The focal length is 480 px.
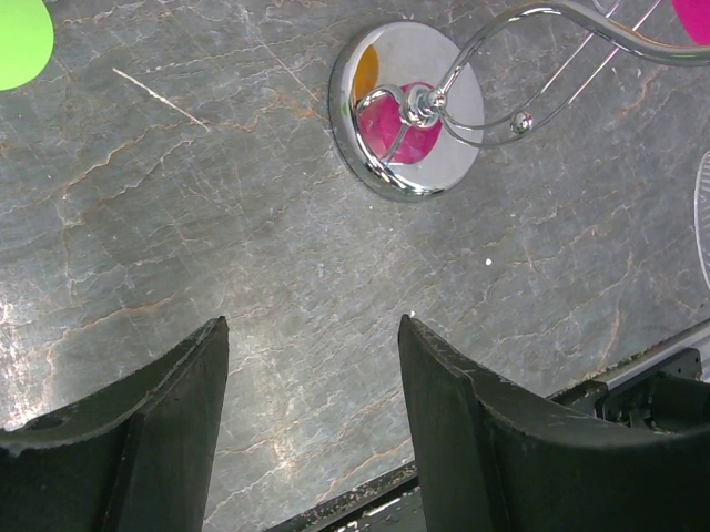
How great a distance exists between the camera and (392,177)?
14.90 inches

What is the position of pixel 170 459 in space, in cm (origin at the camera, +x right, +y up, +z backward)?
(-3.5, -3.6, -8.7)

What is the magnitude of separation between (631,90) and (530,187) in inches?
8.24

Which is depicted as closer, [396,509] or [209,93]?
[209,93]

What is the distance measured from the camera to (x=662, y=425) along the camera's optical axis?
1.826ft

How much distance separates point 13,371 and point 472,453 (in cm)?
28.7

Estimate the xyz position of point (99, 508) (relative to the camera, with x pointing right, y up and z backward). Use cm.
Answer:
(-3.3, -3.1, -5.9)

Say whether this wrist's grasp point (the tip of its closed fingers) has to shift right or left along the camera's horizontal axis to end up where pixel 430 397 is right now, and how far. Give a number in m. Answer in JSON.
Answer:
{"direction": "right", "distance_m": 0.030}

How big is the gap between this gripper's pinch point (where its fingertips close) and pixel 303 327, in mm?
214

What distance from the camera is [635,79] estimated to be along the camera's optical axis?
0.575 meters

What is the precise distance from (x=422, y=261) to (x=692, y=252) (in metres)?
0.433

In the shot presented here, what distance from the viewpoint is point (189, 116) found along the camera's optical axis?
316 mm

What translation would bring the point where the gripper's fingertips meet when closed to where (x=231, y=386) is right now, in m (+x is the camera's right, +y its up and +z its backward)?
(-0.074, -0.066, -0.183)

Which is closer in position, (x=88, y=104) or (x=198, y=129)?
(x=88, y=104)

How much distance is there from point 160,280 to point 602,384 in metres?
0.478

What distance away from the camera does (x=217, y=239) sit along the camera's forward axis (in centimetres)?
32.7

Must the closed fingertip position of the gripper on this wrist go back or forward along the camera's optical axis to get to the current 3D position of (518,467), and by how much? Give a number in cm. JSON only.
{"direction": "back", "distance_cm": 8.5}

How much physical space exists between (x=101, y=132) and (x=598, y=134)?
49.5 centimetres

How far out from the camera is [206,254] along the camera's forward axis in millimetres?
322

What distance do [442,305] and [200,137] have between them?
244 millimetres

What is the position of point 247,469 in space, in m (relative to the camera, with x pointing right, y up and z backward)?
(-0.077, -0.146, -0.338)

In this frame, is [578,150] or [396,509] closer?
[396,509]

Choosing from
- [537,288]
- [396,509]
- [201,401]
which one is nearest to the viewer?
[201,401]

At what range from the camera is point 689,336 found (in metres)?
0.632

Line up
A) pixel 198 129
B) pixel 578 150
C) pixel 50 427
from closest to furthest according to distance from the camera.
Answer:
1. pixel 50 427
2. pixel 198 129
3. pixel 578 150

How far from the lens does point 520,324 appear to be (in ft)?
1.571

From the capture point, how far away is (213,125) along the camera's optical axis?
32.5 centimetres
